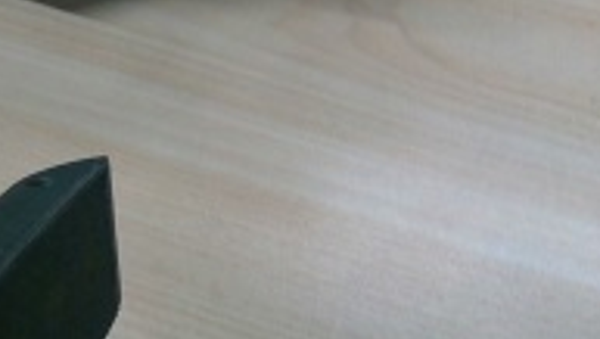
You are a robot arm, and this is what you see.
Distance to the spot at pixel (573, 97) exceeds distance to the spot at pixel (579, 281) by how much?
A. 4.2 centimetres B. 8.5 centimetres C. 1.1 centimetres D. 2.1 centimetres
D

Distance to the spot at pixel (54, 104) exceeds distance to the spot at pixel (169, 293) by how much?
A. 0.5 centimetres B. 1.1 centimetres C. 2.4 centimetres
C

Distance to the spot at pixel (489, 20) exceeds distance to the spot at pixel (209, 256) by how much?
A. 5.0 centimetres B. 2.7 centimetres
B

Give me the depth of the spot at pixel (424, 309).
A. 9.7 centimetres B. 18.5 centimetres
A

